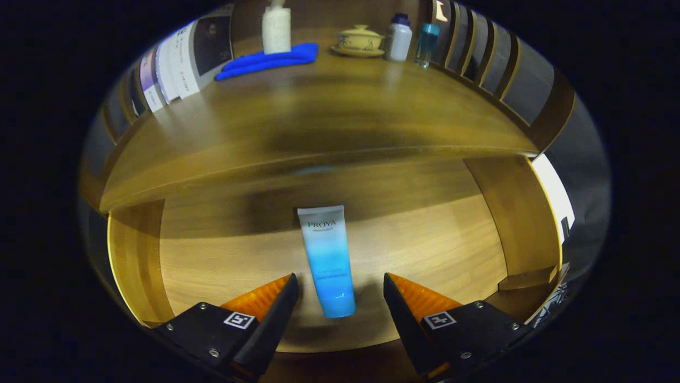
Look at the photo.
Operator: distance from camera to point (252, 326) in cm?
Robot: Approximately 5.6 centimeters
Operator: distance from camera to point (233, 202) in cm?
Robot: Approximately 18.8 centimeters
Operator: distance from camera to point (368, 203) in cm?
Robot: Approximately 19.8 centimeters
Operator: distance from camera to point (225, 195) in cm?
Robot: Approximately 19.2 centimeters
Operator: distance from camera to point (369, 205) in cm?
Robot: Approximately 19.7 centimeters
Operator: distance from camera to point (290, 295) in cm?
Robot: Approximately 11.7 centimeters
Operator: In this picture, how far from the camera is point (429, 247) in cm?
Robot: Approximately 17.5 centimeters
